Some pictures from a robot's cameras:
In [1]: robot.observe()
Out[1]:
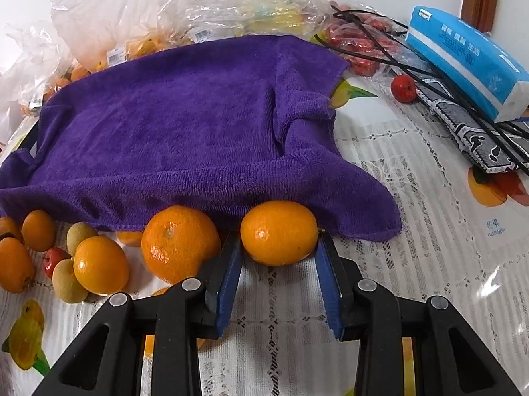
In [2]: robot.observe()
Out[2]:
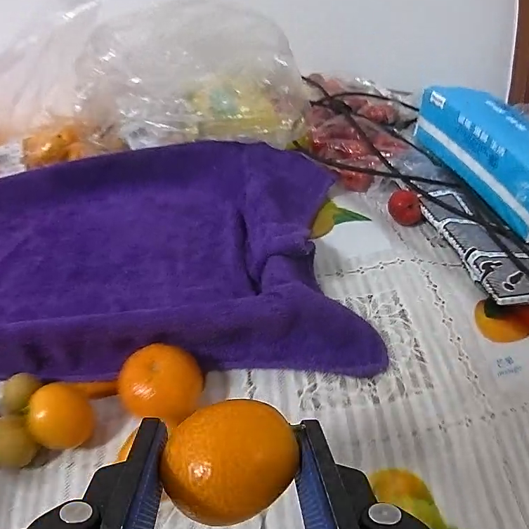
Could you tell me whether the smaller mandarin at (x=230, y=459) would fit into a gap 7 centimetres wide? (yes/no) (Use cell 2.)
Yes.
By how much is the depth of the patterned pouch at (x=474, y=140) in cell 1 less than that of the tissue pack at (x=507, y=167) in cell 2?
11.2 centimetres.
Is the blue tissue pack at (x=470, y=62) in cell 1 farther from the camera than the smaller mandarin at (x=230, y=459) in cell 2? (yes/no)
Yes.
